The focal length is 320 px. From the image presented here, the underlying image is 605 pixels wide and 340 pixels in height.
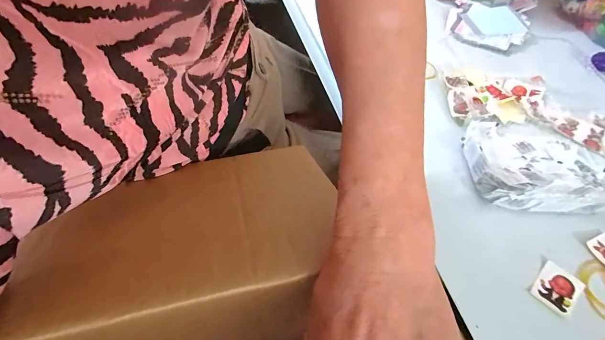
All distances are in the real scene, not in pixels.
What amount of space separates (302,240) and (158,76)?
144 mm

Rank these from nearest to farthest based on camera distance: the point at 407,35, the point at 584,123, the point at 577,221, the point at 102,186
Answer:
the point at 407,35 < the point at 102,186 < the point at 577,221 < the point at 584,123

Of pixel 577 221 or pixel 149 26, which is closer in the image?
pixel 149 26

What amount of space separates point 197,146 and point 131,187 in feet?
0.232

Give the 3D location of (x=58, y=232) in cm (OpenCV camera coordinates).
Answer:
(-18.3, 4.7, 23.3)

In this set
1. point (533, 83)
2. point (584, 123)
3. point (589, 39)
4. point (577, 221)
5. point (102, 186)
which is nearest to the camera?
point (102, 186)

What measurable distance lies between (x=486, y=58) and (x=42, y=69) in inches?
21.68

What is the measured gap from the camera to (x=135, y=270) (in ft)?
0.652

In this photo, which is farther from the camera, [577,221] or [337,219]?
[577,221]

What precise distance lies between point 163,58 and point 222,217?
0.120 metres

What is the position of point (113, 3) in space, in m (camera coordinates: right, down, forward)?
(-0.117, -0.103, 0.186)

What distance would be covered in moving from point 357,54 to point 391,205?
0.086 meters

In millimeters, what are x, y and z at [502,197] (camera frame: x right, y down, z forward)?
(181, 24, 307)

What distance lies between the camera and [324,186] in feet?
0.893

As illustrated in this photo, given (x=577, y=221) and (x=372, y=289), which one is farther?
(x=577, y=221)

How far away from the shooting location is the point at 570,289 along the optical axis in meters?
0.290

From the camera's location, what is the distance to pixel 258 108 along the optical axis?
0.371 metres

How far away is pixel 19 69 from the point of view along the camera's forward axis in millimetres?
135

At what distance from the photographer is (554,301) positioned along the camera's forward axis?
284 millimetres

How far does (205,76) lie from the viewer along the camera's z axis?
26.8 cm

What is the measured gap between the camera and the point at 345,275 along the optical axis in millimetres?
165

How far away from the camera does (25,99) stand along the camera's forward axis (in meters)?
0.142

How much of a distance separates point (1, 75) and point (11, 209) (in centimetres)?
6.3
